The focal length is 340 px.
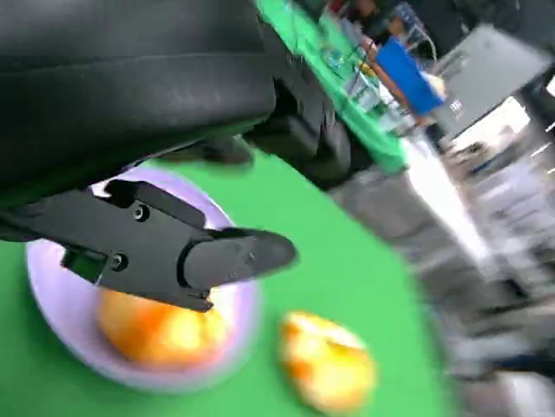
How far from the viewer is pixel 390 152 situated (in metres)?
1.037

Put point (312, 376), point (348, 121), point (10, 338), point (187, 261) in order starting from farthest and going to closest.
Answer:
1. point (348, 121)
2. point (312, 376)
3. point (10, 338)
4. point (187, 261)

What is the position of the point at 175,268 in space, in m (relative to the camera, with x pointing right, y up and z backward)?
(-0.034, -0.019, -0.110)

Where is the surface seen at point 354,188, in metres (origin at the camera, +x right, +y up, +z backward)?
(0.246, 0.074, -1.169)

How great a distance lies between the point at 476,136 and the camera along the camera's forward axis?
334.6 cm

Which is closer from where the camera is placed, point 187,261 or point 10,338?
point 187,261

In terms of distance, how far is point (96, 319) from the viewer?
9.52 inches

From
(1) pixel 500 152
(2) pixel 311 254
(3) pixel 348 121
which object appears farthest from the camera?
(1) pixel 500 152

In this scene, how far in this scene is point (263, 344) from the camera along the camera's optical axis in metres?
0.339

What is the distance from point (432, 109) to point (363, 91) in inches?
9.92

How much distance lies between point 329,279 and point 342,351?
15.1cm

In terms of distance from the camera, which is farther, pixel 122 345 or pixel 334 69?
pixel 334 69

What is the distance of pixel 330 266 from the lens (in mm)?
523

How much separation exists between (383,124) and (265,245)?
101.7cm

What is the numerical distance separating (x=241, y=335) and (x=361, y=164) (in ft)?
2.809

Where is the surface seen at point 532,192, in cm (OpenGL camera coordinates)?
(220.6, 15.4, -297.3)

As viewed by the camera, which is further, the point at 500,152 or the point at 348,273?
the point at 500,152

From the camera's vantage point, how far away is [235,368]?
29.9cm

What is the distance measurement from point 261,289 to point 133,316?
17.5cm

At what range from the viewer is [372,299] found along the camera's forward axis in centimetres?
54.9

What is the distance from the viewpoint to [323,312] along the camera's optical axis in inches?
17.27

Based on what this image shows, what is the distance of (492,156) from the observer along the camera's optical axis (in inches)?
131.42

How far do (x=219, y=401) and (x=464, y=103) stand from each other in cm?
151.2
